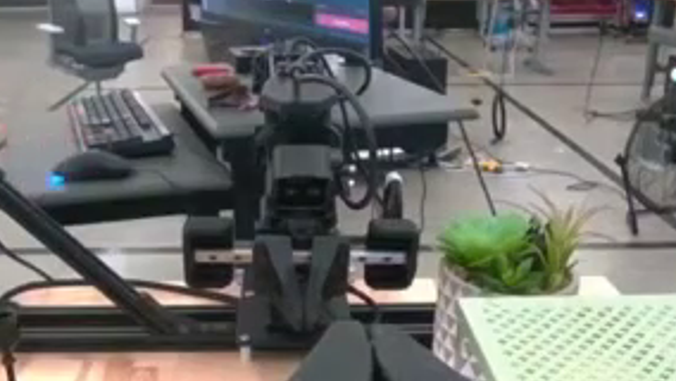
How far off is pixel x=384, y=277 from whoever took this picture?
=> I'd say 0.646 m.
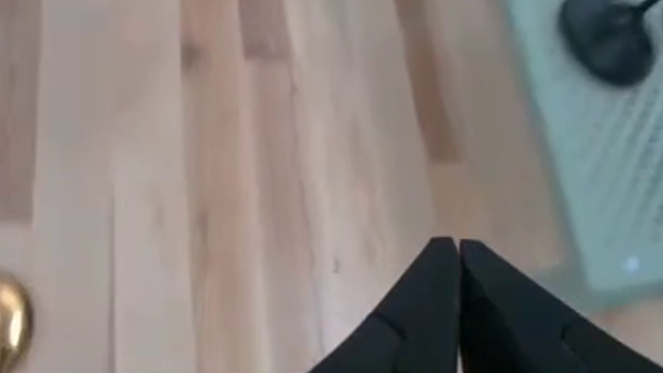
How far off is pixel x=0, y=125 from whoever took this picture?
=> I'd say 0.384 m.
